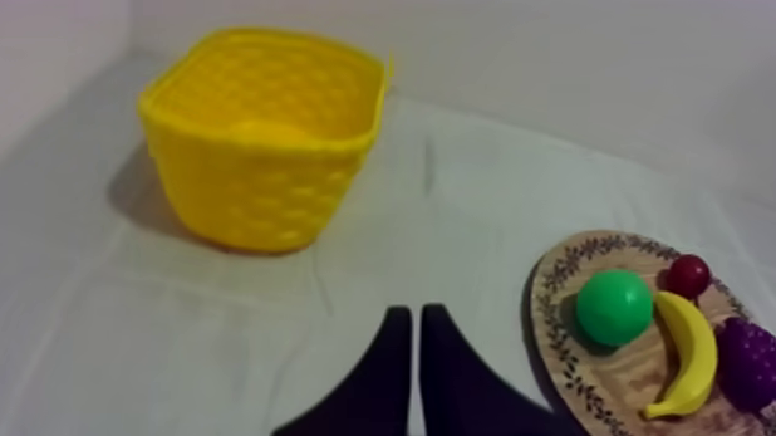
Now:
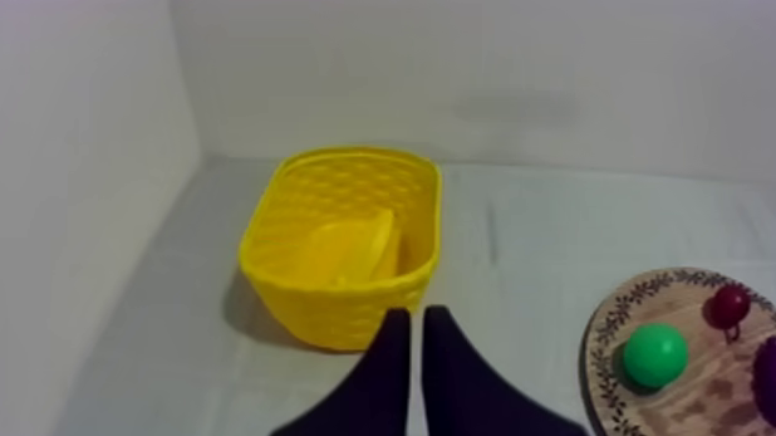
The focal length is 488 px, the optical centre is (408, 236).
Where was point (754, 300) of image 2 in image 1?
[710, 279]
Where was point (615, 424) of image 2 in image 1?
[567, 380]
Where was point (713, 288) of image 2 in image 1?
[667, 261]
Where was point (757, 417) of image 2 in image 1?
[720, 398]
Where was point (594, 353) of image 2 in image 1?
[541, 298]
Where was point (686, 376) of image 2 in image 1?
[642, 342]
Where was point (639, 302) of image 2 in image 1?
[590, 257]
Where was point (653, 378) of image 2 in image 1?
[612, 333]
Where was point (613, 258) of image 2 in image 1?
[560, 212]
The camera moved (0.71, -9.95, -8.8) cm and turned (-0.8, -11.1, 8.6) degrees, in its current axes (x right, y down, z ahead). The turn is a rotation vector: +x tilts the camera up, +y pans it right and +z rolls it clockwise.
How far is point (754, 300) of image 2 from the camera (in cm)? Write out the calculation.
Same point in image 1: (710, 279)
Lens distortion: too large to triangulate
Depth ≈ 52.3 cm
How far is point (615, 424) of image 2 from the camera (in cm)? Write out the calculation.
Same point in image 1: (567, 380)
Lens distortion: too large to triangulate
Depth ≈ 41.7 cm
